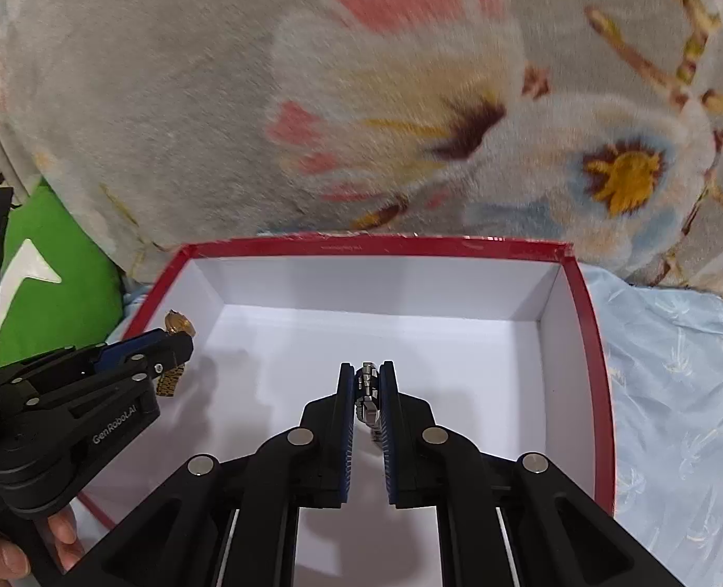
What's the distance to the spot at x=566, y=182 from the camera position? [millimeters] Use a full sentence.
The estimated depth of the spot at x=566, y=182 from the camera is 188 millimeters.
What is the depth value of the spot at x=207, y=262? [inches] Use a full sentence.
From the viewpoint of this photo, the spot at x=207, y=262 is 11.2 inches away.
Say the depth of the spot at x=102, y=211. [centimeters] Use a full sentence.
The estimated depth of the spot at x=102, y=211 from the camera is 29.8 centimeters.
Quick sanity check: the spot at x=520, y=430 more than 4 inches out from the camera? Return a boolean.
True
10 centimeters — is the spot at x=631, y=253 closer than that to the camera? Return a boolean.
False
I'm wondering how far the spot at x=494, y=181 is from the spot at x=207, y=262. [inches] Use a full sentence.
The real-world distance between the spot at x=207, y=262 and the spot at x=494, y=181 is approximately 10.2 inches.
